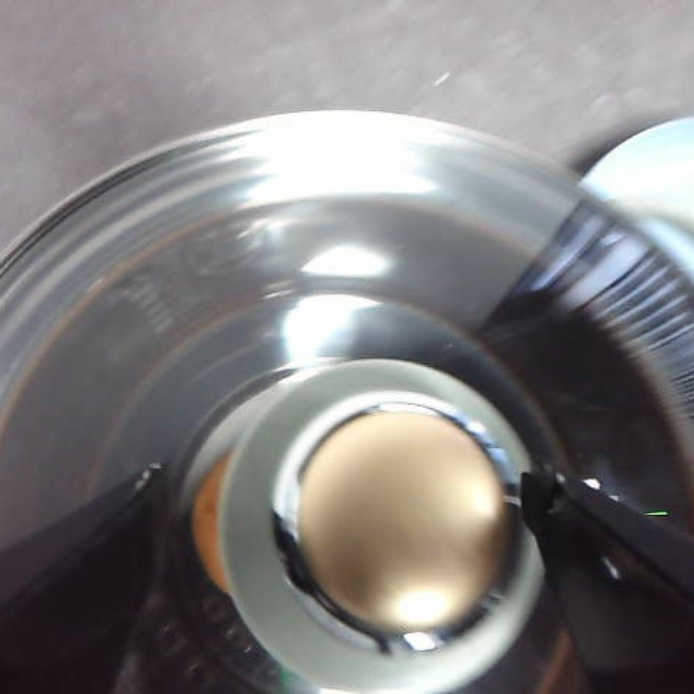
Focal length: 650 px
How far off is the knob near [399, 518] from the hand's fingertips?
about 2.1 centimeters

